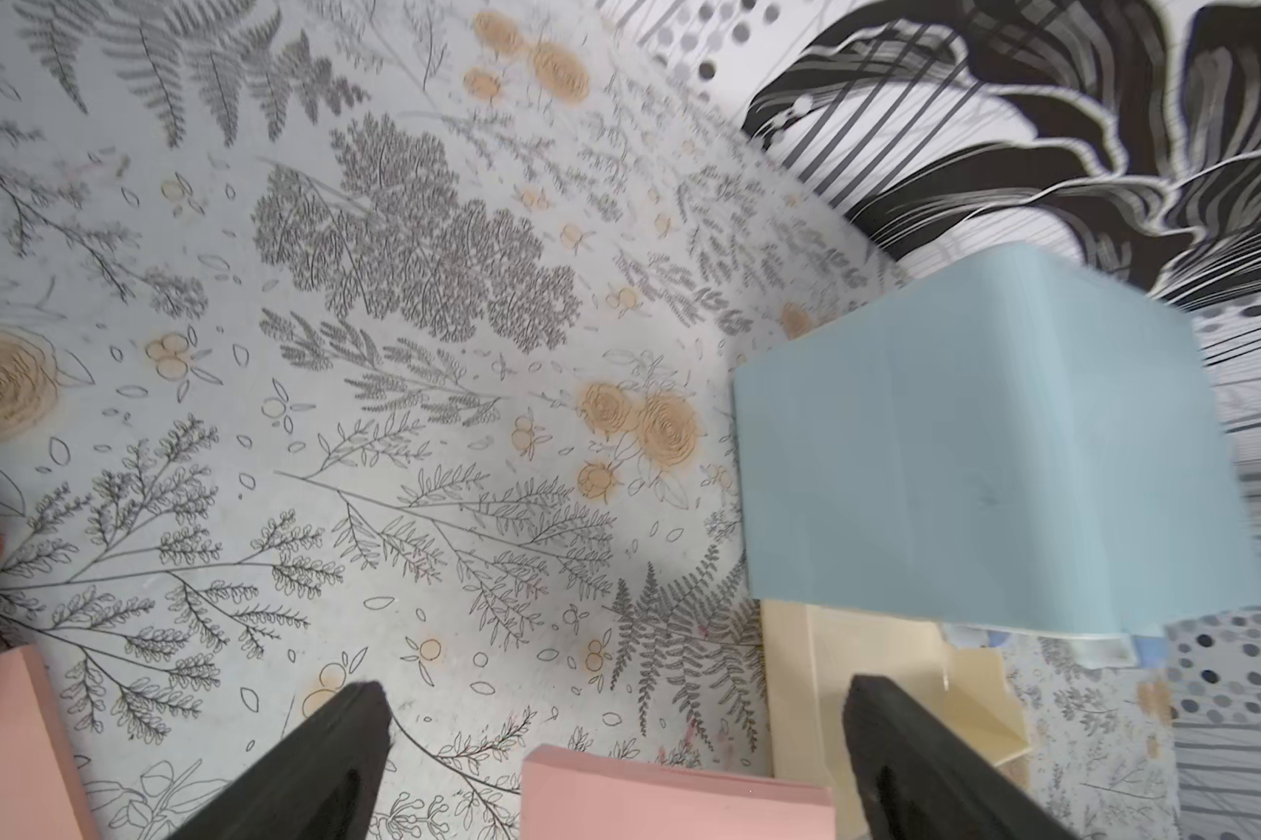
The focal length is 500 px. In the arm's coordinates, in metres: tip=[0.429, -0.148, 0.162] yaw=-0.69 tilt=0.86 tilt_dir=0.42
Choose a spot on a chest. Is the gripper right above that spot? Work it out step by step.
Chest: pixel (965, 462)
Spot straight below the gripper: (454, 626)
Error right in the image ≈ 0.155 m
Error up in the image ≈ 0.059 m
Image right, in the arm's axes = (cos(yaw), sin(yaw)) = (cos(-0.69), sin(-0.69)) = (0.771, -0.637)
Image up, in the arm's axes = (-sin(yaw), cos(yaw)) = (0.637, 0.771)
Move = error right × image right + error up × image up = 0.155 × (0.771, -0.637) + 0.059 × (0.637, 0.771) = (0.157, -0.053) m
Target = tip + move = (0.429, -0.148) + (0.157, -0.053) = (0.586, -0.201) m
Length of the move = √(0.157² + (-0.053)²) = 0.166 m
Lined up (within 0.02 m)? 0.166 ≥ 0.02, so no
